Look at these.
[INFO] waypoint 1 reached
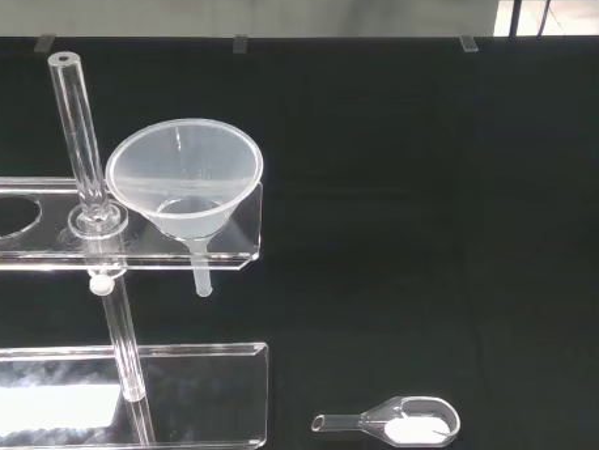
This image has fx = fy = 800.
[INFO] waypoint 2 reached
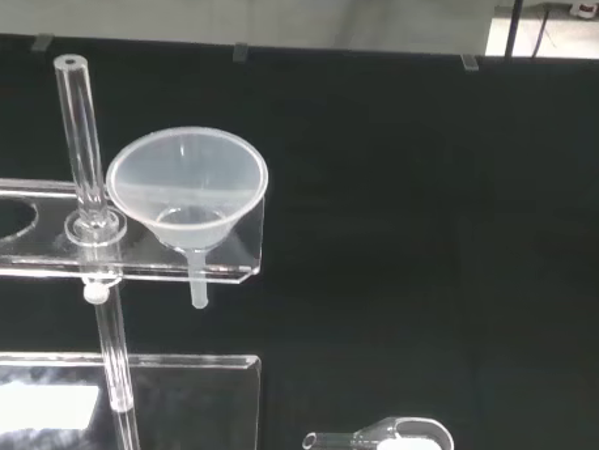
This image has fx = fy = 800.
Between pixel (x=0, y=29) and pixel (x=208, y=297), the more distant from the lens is pixel (x=0, y=29).
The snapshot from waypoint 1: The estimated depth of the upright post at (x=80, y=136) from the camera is 45.3 cm.
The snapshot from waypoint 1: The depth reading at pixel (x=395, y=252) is 73.3 cm.
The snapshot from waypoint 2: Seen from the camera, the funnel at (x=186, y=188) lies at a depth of 48.8 cm.
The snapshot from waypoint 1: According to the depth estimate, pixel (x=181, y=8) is 121.7 cm from the camera.
